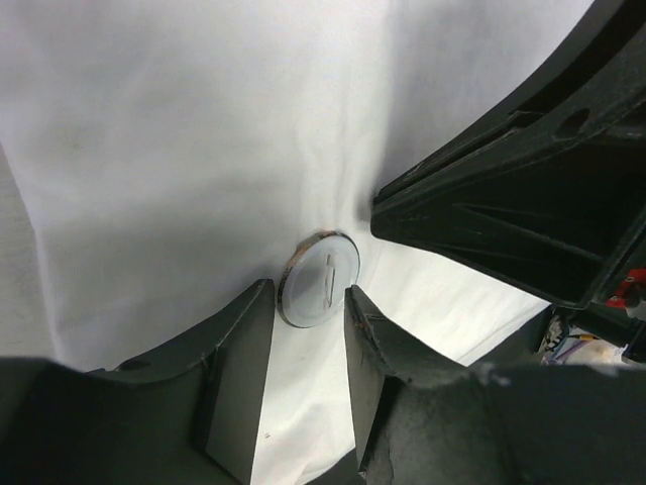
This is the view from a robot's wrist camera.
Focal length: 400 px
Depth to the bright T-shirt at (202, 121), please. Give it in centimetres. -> It's roughly 11 cm from the lens.
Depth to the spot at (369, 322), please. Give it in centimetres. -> It's roughly 10 cm from the lens.
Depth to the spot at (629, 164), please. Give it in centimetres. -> It's roughly 9 cm from the lens.
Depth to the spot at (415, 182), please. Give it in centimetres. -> It's roughly 15 cm from the lens.
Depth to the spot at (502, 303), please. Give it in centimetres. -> It's roughly 32 cm from the lens.
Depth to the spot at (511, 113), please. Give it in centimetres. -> It's roughly 12 cm from the lens.
